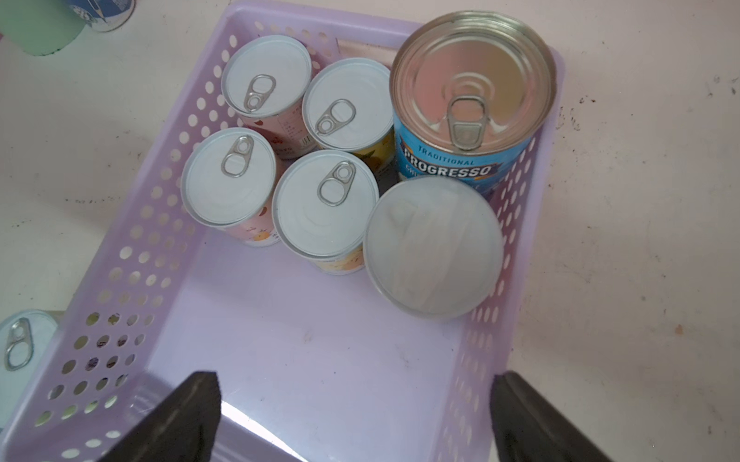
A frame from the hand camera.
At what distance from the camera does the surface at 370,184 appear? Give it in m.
0.214 m.
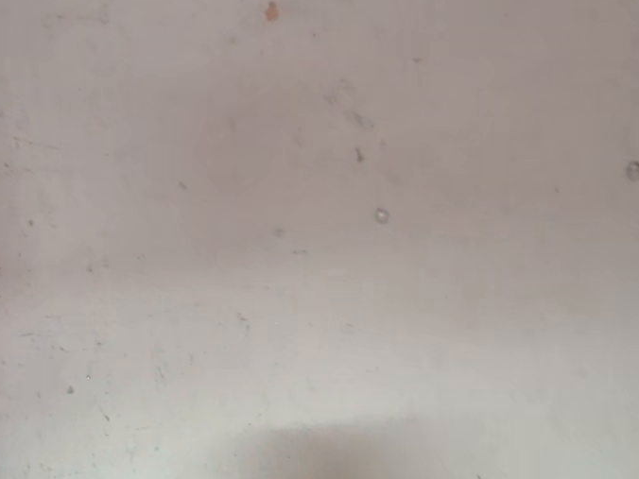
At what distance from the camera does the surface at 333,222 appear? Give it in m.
0.237 m.
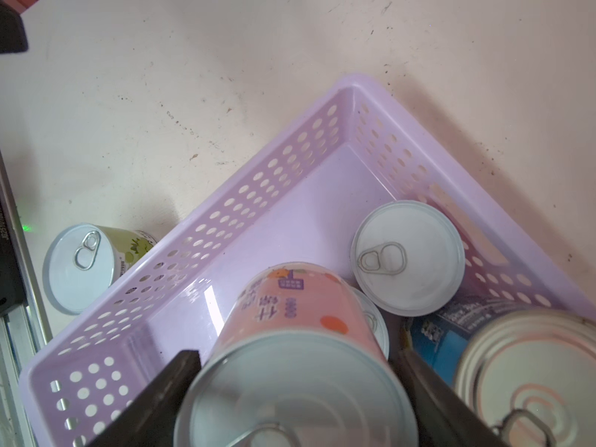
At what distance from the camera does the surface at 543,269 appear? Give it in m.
0.144 m.
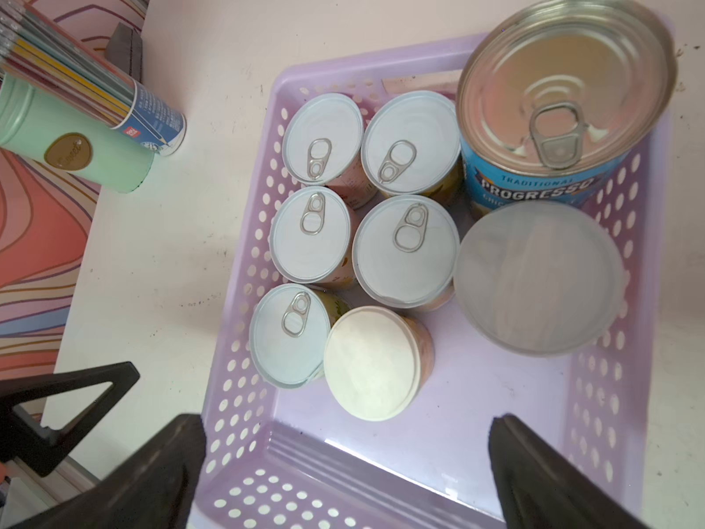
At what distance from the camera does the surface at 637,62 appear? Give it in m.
0.131 m.
